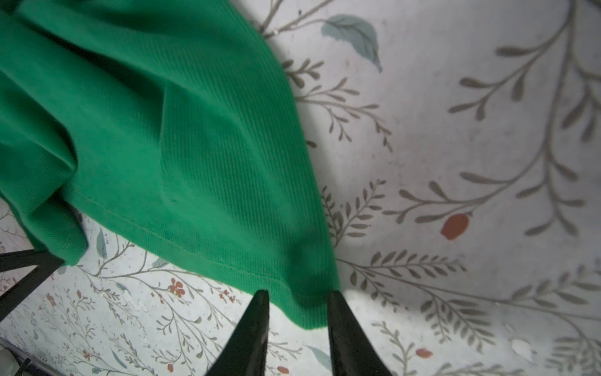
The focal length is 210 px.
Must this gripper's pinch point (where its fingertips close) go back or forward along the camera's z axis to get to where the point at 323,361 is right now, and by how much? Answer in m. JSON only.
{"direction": "forward", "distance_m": 0.026}

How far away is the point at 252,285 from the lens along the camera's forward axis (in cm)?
12.1

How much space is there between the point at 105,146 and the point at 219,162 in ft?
0.271

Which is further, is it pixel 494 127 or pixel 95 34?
pixel 95 34

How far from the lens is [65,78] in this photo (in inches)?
4.06

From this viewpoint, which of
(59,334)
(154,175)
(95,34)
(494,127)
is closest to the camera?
(494,127)

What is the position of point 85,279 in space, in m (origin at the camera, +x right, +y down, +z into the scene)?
(-0.213, 0.091, 0.209)

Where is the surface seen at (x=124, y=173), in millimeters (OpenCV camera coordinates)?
(-109, -6, 131)

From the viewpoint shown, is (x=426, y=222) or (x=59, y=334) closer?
(x=426, y=222)

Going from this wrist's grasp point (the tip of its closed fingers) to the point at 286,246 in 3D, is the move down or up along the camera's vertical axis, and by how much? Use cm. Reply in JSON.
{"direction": "up", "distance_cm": 2.2}

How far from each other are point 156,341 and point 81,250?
102 mm

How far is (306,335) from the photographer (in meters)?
0.120

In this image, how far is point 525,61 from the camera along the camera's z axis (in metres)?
0.063

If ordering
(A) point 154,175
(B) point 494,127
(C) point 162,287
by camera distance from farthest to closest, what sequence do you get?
(C) point 162,287 → (A) point 154,175 → (B) point 494,127

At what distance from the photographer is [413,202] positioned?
8.4 cm

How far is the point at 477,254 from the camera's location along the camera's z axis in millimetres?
80

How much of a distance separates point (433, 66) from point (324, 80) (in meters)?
0.038

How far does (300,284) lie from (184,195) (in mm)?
72

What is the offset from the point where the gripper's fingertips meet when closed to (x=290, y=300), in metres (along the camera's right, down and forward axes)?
(-0.003, 0.007, 0.014)

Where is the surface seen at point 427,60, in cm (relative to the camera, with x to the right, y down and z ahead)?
(4.4, -4.0, 7.2)

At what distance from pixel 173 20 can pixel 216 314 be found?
0.161 metres

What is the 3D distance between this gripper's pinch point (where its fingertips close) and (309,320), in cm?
2.0

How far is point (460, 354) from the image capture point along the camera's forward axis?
0.299 feet

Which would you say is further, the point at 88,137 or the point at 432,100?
the point at 88,137

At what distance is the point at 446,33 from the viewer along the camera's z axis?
0.069 m

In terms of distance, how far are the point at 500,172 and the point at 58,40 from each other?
0.208 meters

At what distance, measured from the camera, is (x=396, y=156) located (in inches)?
3.24
